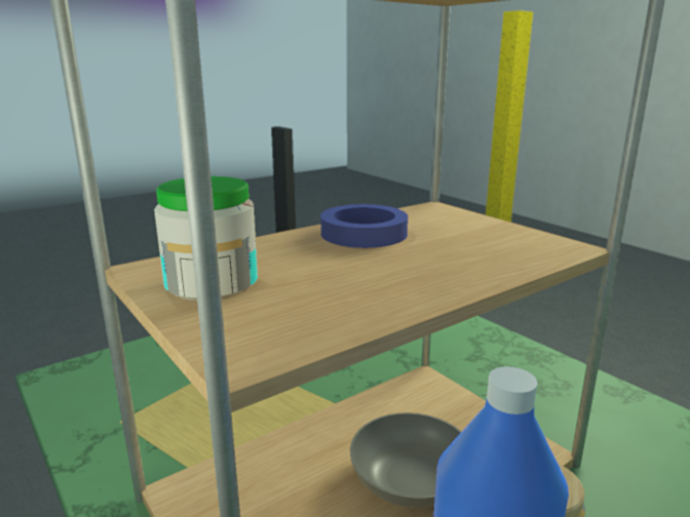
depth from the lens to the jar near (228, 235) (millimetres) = 471
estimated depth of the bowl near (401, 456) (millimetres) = 706
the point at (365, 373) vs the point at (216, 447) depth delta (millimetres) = 573
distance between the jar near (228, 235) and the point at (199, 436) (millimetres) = 423
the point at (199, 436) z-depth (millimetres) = 777
